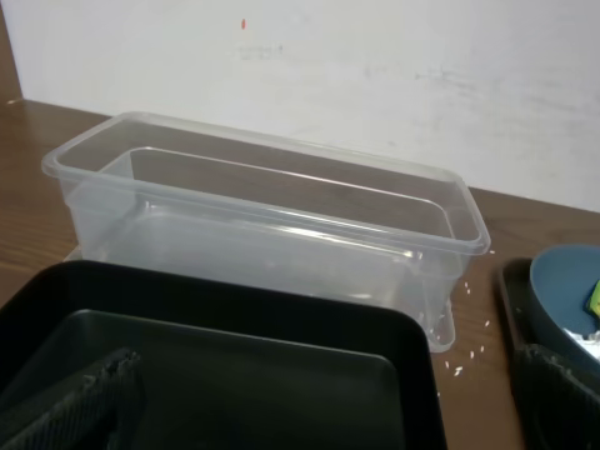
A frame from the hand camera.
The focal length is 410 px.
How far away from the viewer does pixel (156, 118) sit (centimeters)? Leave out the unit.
38.9

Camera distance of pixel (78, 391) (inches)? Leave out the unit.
2.9

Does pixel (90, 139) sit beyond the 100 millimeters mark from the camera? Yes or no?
yes

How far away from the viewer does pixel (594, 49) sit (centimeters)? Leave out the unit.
47.7

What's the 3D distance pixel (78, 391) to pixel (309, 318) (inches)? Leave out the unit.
9.1

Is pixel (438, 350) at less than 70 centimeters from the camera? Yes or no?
yes

